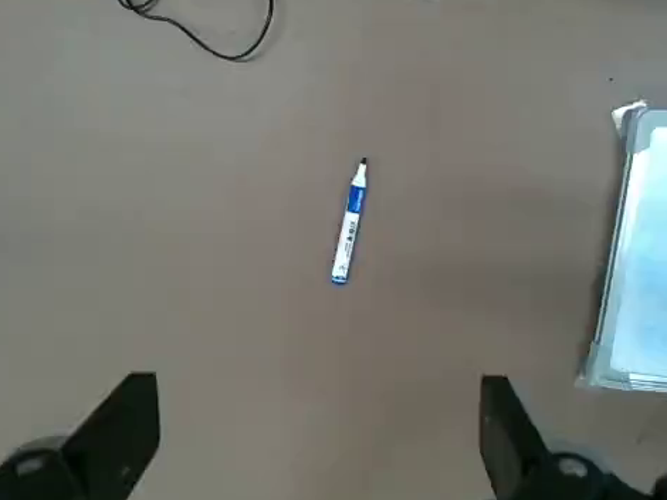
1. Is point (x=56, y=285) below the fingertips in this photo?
no
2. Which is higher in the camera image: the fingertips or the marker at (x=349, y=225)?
the marker at (x=349, y=225)
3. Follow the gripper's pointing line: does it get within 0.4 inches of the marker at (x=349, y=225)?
no
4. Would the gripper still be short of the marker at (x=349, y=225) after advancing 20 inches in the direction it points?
no
